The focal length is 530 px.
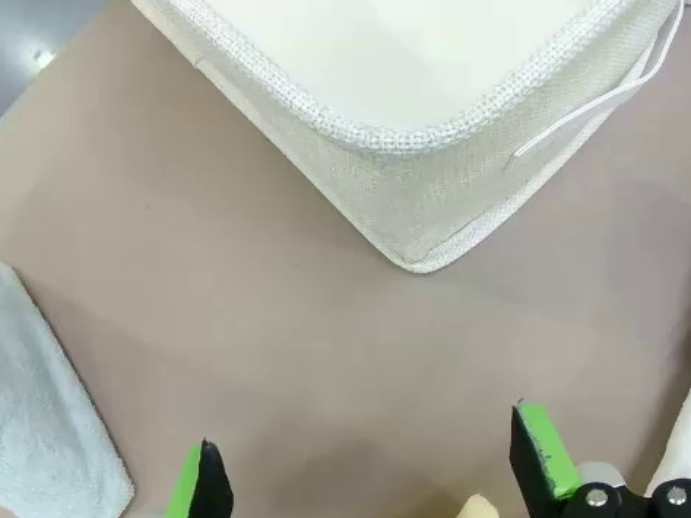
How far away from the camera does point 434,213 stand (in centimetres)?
17.7

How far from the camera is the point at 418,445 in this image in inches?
9.27

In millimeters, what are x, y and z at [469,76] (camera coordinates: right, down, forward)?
(63, -92, 251)

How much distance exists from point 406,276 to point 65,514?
22.1 cm

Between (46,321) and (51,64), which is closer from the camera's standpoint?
(46,321)

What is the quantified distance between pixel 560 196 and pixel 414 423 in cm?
12.8

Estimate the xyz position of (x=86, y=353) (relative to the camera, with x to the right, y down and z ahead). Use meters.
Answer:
(-0.145, 0.053, 0.270)

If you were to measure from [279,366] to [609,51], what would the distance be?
0.644 feet

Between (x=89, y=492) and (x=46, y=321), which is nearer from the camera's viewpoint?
(x=89, y=492)

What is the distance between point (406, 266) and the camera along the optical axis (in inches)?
9.58

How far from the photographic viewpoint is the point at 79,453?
0.238m

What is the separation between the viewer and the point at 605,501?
84mm

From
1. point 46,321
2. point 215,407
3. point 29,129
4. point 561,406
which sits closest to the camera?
point 561,406

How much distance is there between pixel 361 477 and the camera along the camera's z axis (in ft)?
0.778

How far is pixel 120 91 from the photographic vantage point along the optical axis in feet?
0.952

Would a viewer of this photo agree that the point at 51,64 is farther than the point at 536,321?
Yes

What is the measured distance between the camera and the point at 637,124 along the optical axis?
0.238 meters

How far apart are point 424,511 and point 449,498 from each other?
0.53 inches

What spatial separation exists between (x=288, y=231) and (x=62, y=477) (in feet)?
0.569

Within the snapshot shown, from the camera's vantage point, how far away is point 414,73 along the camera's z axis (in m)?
0.257

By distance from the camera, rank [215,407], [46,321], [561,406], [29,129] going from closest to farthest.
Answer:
[561,406] < [215,407] < [46,321] < [29,129]

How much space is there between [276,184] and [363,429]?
128mm

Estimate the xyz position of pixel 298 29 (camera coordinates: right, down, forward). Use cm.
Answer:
(-2.4, -12.6, 27.1)
